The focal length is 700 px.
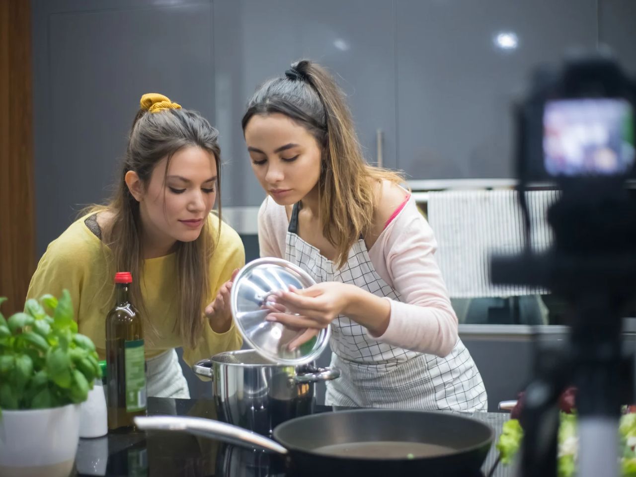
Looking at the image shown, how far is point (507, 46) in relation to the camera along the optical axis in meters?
2.40

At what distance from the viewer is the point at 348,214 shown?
1444 millimetres

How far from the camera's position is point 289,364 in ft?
3.20

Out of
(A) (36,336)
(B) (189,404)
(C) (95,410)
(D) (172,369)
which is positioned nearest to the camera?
(A) (36,336)

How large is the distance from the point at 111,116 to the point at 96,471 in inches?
86.5

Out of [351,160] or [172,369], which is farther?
[172,369]

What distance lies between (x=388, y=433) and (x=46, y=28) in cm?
262

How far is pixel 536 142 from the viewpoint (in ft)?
1.41

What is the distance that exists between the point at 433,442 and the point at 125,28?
7.99ft

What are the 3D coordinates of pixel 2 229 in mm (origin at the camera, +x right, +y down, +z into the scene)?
(-1291, -36, 2863)

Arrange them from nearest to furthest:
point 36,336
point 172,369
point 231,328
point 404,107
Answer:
point 36,336 < point 231,328 < point 172,369 < point 404,107

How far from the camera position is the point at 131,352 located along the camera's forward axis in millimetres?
1099

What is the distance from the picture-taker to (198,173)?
1444mm

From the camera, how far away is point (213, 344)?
4.99 feet

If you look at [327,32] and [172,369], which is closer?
[172,369]

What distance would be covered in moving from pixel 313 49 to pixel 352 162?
1.26 metres

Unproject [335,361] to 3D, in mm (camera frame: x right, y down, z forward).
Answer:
(40, 288, 1643)

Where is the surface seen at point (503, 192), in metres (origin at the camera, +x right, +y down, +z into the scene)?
(0.63, -0.16, 2.39)

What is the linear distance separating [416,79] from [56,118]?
4.94ft

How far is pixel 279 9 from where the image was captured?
8.63ft

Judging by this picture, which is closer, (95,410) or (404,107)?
(95,410)

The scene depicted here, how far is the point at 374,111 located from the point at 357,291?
148cm

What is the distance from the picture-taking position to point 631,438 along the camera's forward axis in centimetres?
80
